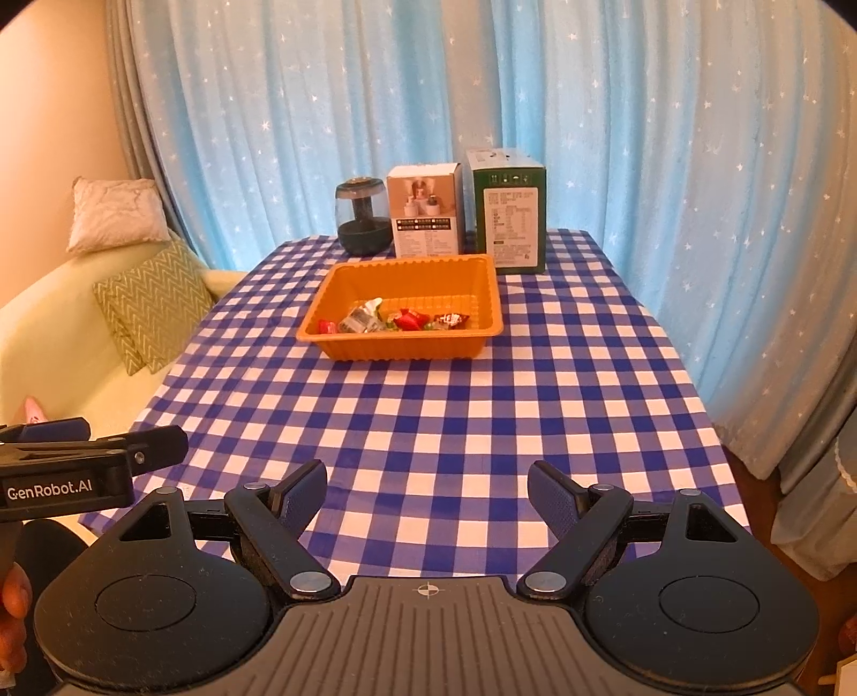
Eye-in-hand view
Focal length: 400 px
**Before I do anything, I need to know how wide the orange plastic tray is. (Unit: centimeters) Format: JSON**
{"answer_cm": 27.5}

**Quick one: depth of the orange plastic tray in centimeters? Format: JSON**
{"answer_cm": 66.5}

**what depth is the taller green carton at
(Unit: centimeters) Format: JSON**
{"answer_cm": 61.9}

